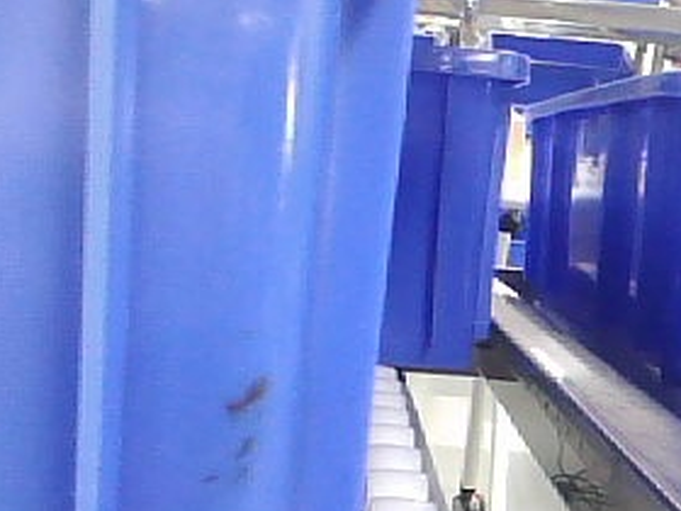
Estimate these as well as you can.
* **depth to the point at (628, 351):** 694 millimeters
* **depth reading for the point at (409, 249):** 645 millimeters
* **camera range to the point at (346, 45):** 177 millimeters
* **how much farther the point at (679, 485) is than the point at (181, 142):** 200 millimeters
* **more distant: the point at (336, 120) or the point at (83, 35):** The point at (336, 120)
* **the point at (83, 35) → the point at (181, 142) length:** 18 millimeters
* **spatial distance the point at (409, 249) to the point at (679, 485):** 303 millimeters
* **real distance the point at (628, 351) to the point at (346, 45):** 551 millimeters
